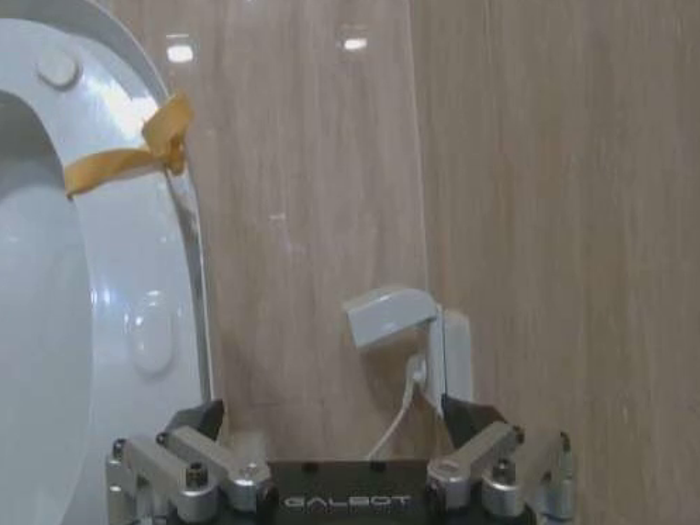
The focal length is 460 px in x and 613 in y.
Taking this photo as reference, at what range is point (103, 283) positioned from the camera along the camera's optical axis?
12.99 inches

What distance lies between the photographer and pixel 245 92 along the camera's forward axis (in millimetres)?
683

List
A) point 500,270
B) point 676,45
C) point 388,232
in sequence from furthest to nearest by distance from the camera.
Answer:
point 388,232 → point 500,270 → point 676,45

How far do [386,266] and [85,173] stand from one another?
1.417 ft

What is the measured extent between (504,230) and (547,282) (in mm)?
80

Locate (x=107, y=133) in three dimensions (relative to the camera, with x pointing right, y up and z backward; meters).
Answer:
(-0.202, 0.081, -0.364)

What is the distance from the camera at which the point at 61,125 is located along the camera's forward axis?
0.360 metres

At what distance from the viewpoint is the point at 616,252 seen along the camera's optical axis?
35.0 cm

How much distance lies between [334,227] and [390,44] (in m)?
0.233

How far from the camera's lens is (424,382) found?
616mm

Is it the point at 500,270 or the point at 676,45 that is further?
the point at 500,270

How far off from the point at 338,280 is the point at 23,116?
0.416 meters

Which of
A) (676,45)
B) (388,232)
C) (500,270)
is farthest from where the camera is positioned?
(388,232)

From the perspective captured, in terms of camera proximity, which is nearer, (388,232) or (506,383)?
(506,383)

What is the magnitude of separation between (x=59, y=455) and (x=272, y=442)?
328 millimetres

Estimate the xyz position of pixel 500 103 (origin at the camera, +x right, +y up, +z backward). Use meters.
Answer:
(0.159, 0.127, -0.496)

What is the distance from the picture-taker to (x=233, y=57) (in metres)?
0.686

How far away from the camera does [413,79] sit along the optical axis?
712 mm

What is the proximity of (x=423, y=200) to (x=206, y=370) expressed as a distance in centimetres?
44.6

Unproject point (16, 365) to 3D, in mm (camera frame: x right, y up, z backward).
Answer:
(-299, -69, -380)

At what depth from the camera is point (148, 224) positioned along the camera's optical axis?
0.346 meters

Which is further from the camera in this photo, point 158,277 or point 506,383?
point 506,383

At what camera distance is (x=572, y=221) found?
39.3cm
